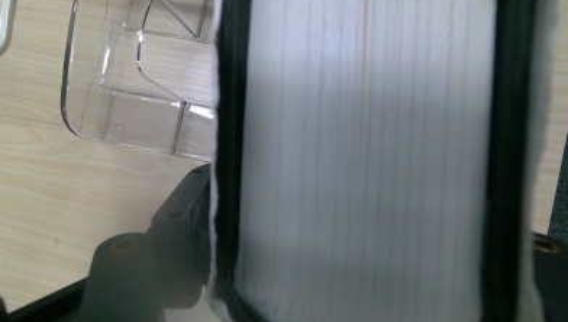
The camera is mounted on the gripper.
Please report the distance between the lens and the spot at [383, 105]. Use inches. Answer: 2.6
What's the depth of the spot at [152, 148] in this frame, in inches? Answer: 10.9
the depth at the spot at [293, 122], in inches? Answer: 2.7
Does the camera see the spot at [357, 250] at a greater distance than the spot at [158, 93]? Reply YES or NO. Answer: NO
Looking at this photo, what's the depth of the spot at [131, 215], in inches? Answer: 10.9
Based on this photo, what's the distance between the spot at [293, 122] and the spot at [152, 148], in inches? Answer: 9.4
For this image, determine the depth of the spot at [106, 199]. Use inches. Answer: 11.0
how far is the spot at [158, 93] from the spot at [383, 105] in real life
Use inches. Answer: 10.0
